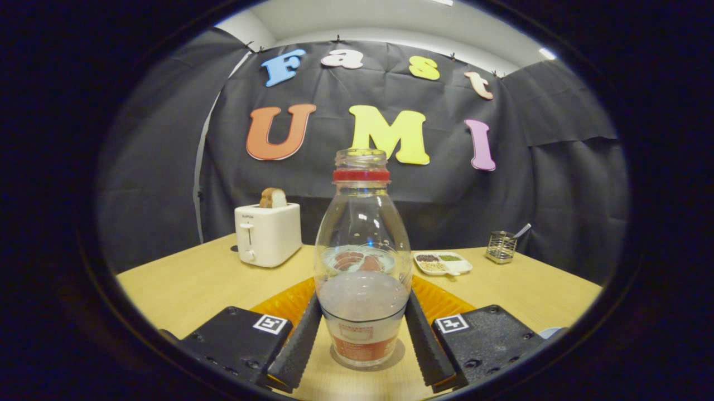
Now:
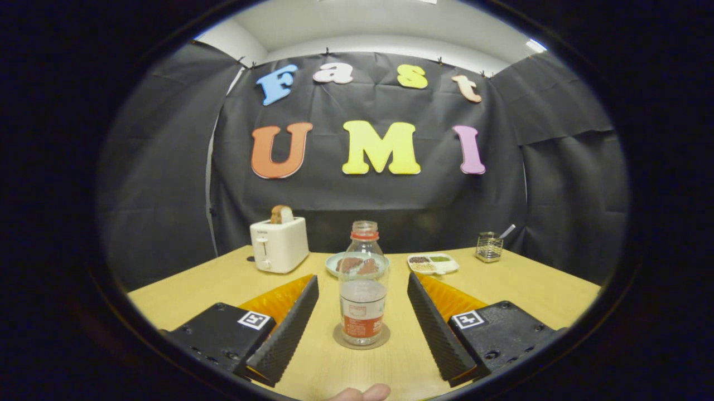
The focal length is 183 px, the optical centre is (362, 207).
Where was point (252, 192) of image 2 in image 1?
[244, 174]
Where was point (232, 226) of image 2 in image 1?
[220, 211]
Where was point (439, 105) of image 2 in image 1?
[450, 98]
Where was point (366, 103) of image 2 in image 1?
[375, 89]
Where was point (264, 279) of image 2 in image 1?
[247, 273]
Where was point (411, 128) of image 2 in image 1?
[422, 117]
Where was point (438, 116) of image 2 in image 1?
[450, 108]
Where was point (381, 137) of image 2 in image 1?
[389, 123]
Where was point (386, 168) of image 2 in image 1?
[393, 156]
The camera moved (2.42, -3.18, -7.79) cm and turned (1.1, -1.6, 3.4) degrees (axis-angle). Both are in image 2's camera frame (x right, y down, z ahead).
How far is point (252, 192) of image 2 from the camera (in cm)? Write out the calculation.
Same point in image 1: (244, 174)
Lens distortion: too large to triangulate
Depth ≈ 73.5 cm
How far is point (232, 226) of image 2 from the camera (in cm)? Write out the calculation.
Same point in image 1: (220, 211)
Lens distortion: too large to triangulate
Depth ≈ 74.6 cm
